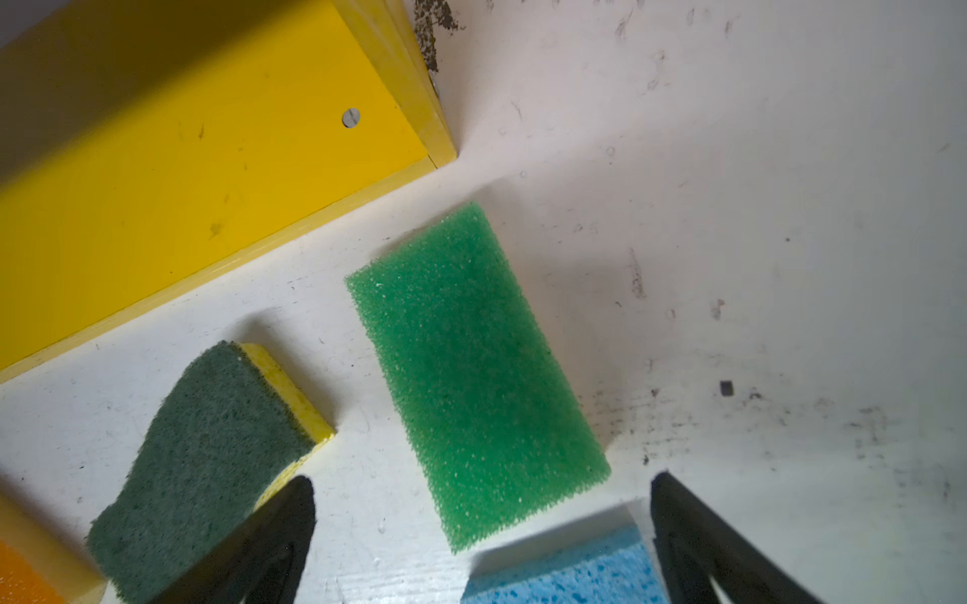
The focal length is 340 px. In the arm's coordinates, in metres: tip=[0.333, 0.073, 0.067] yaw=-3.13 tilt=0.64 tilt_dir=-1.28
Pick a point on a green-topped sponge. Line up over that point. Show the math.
Green-topped sponge: pixel (476, 371)
Going straight down, the gripper lands at: (498, 452)
Gap right in the picture: about -0.008 m
Gap up in the picture: about 0.028 m
Picture right, in the arm's axes = (cos(yaw), sin(yaw)) = (cos(-3.13), sin(-3.13)) = (-1.000, -0.012)
Picture up, in the arm's axes = (-sin(yaw), cos(yaw)) = (0.012, -1.000)
Move = gap right * picture right + gap up * picture up = -0.008 * (-1.000, -0.012) + 0.028 * (0.012, -1.000) = (0.008, -0.028) m
Goal = tip + move = (0.333, 0.073) + (0.008, -0.028) = (0.341, 0.045) m
Length of the move = sqrt(0.008^2 + (-0.028)^2) = 0.029 m
Lined up to begin with (within 0.02 m)? 0.029 >= 0.02, so no
